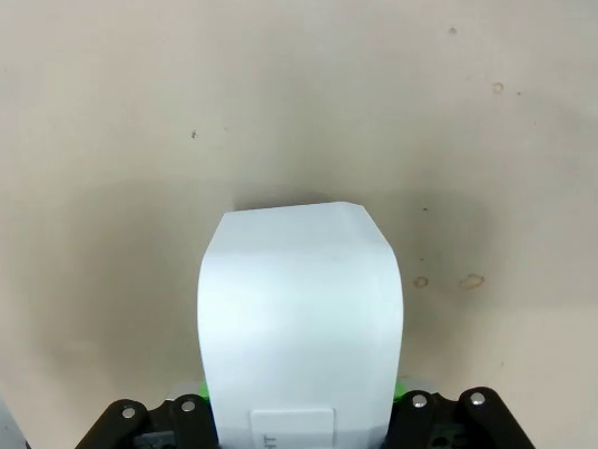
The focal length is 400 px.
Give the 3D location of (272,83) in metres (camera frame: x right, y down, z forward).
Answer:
(-0.009, -0.050, 0.135)

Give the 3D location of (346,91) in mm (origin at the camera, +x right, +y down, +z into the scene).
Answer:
(17, -46, 135)

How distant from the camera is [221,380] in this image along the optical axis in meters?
0.089

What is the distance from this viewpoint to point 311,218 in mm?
115

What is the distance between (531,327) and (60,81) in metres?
0.232

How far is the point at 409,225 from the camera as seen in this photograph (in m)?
0.148

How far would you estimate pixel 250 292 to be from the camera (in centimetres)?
8.7

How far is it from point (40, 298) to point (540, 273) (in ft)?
0.774

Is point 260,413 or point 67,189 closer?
point 260,413

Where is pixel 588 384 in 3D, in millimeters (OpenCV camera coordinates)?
(162, 87, 169)

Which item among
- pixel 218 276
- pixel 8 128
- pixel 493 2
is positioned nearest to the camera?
pixel 218 276

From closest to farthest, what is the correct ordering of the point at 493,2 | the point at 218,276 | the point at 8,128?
the point at 218,276, the point at 493,2, the point at 8,128

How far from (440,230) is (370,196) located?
3.1cm

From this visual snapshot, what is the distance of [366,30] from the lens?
0.127 m

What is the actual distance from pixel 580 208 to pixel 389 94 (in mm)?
96

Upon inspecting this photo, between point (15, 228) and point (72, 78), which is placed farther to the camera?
point (15, 228)

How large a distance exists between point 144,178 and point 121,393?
119 mm

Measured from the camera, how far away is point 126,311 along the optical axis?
0.551 ft

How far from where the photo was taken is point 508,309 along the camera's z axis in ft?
0.515

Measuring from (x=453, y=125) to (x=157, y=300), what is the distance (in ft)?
0.459

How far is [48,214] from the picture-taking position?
0.510 feet

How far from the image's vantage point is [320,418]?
0.092 metres

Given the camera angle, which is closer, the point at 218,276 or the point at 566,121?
the point at 218,276
